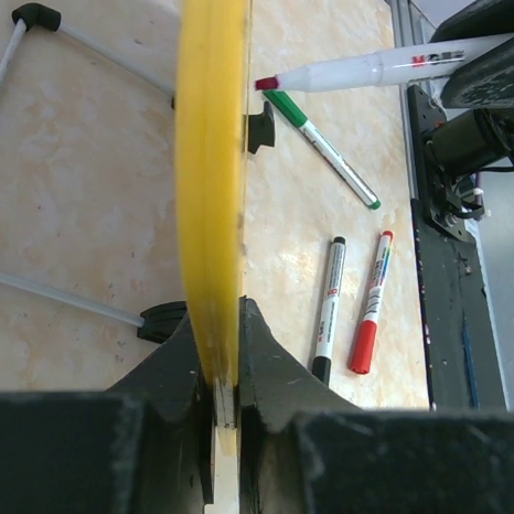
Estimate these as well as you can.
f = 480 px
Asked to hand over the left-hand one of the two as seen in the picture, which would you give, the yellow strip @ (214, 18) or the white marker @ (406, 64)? the yellow strip
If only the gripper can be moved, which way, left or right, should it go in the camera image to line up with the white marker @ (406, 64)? right
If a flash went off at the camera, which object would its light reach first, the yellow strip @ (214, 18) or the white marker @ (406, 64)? the yellow strip
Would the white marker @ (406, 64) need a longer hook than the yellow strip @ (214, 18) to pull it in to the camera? yes
